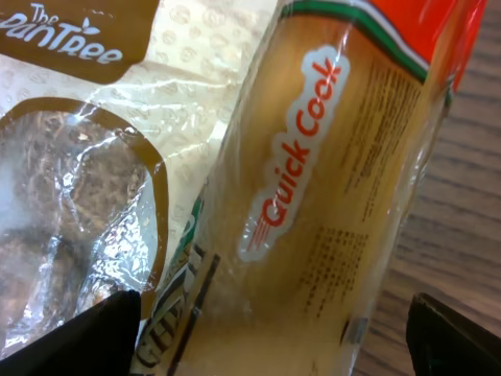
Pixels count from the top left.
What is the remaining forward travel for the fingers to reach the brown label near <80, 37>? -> Approx. 2.3 inches
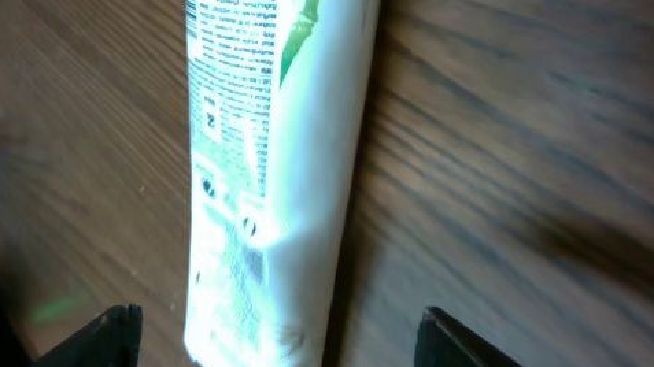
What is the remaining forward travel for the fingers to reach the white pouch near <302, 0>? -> Approx. 1.4 inches
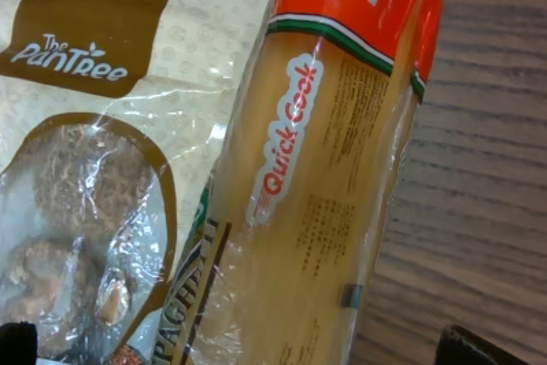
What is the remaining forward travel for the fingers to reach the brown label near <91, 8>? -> Approx. 5.2 inches
